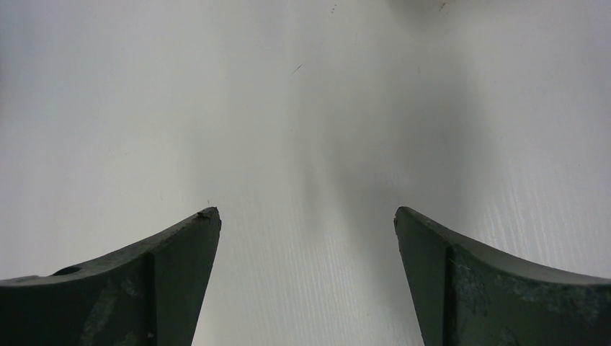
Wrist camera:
the spot at x=553, y=38 distance to camera	0.234 metres.
the spot at x=366, y=177 distance to camera	0.275 metres.
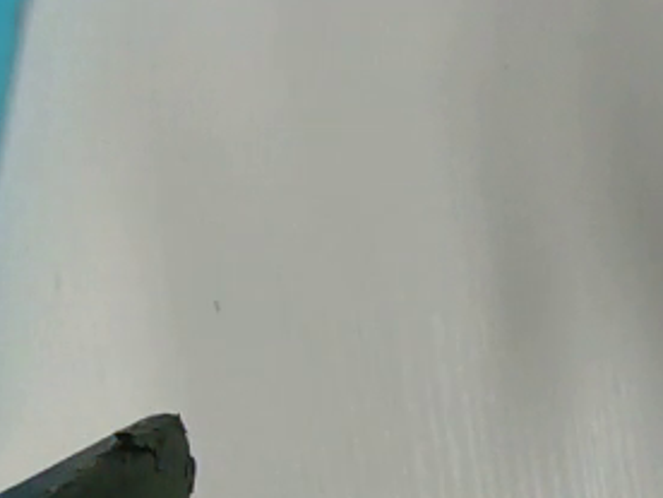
the spot at x=517, y=398 distance to camera	0.283 metres.
the spot at x=231, y=215 distance to camera	0.328 metres.
